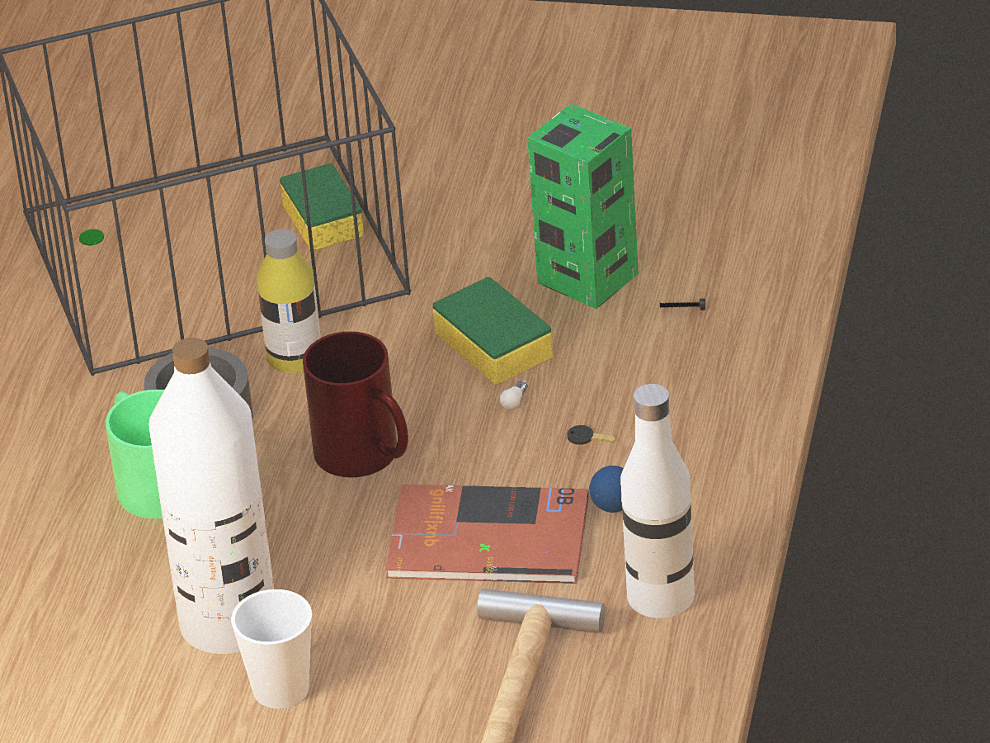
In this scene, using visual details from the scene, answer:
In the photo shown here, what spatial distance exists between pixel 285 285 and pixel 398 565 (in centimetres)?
33.1

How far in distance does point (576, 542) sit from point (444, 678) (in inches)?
7.78

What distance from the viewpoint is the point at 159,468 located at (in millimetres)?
3418

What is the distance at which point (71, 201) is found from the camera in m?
4.060

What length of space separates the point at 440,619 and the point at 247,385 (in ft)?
1.130

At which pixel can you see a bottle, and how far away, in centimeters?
[209, 499], 341.4 centimeters

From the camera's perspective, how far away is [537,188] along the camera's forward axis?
3833 millimetres

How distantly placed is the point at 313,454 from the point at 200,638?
27.1 centimetres

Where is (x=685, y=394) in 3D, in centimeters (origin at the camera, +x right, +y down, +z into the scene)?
(18.0, 2.1, 376.7)

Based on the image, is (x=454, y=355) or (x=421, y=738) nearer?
(x=421, y=738)

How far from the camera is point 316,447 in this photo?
3705 mm

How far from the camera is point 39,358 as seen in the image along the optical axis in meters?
3.869

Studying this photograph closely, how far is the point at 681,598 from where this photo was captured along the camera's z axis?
3.522m

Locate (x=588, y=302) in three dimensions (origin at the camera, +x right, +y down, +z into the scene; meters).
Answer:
(0.091, -0.067, 3.876)

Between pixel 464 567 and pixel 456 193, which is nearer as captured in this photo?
pixel 464 567

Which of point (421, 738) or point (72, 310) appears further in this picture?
point (72, 310)

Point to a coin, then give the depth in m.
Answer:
(91, 237), 4.013 m

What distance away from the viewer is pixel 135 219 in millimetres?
4036

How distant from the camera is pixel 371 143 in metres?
3.904
